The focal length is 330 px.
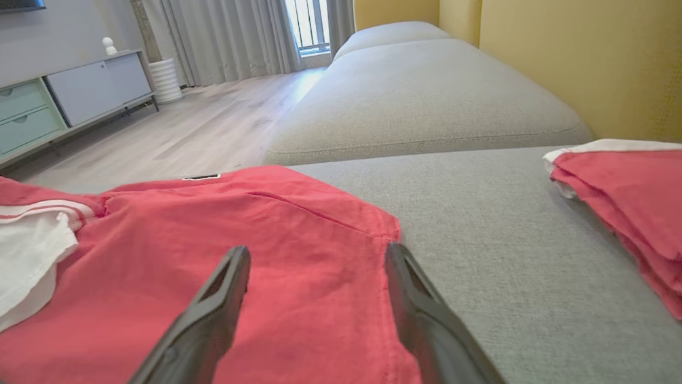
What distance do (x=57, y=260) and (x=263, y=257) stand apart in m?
0.138

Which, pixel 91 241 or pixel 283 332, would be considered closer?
pixel 283 332

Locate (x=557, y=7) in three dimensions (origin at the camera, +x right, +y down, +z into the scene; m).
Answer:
(0.430, -0.366, 0.725)

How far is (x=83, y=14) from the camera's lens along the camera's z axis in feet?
8.294

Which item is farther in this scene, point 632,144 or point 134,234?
point 632,144

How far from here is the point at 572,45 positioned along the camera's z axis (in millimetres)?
656

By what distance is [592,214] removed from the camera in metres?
0.246

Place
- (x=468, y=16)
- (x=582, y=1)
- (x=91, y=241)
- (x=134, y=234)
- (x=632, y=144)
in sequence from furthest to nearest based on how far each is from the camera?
(x=468, y=16) > (x=582, y=1) > (x=632, y=144) > (x=91, y=241) > (x=134, y=234)

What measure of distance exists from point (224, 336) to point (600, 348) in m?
0.173

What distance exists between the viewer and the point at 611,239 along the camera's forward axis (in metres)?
0.220

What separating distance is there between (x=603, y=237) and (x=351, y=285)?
16.9 cm

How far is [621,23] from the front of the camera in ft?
1.697

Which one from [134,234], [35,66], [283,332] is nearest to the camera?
[283,332]

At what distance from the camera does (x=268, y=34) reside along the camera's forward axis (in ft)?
11.544

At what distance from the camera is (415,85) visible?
713 mm

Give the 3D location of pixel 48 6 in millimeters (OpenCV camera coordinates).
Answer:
(-2059, -1321, 2250)

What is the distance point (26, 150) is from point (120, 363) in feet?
7.333

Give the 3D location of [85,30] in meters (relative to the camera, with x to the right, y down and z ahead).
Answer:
(-1.990, -1.266, 2.531)

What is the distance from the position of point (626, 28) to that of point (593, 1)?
11.5 centimetres

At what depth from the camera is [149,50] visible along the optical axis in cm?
304.1

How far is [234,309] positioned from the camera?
84 mm

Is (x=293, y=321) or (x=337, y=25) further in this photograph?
(x=337, y=25)

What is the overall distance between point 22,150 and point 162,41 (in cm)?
199.9
